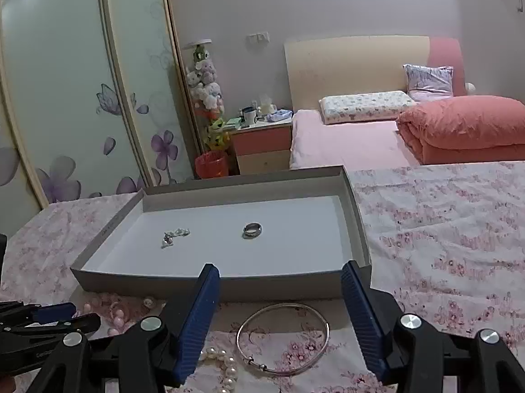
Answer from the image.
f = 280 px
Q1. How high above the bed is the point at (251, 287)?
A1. 23 mm.

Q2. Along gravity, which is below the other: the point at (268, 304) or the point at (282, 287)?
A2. The point at (268, 304).

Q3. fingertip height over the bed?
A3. 95 mm.

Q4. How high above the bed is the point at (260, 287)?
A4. 23 mm.

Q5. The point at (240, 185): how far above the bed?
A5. 22 mm.

